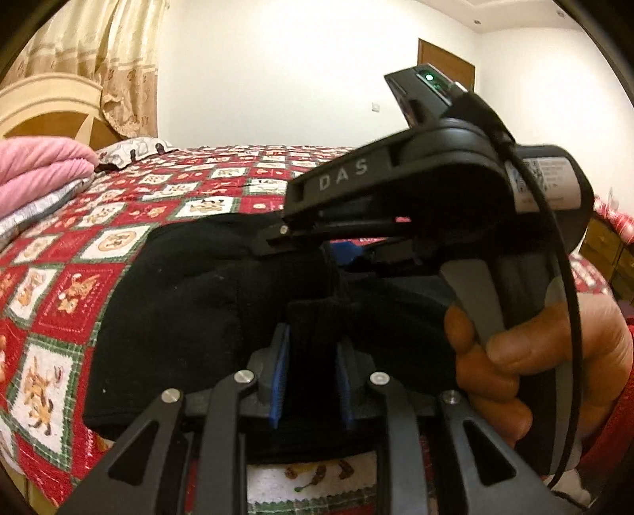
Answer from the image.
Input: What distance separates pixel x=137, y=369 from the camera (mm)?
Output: 104
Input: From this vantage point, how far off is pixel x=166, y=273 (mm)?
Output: 139
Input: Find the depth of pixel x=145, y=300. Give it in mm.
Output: 132
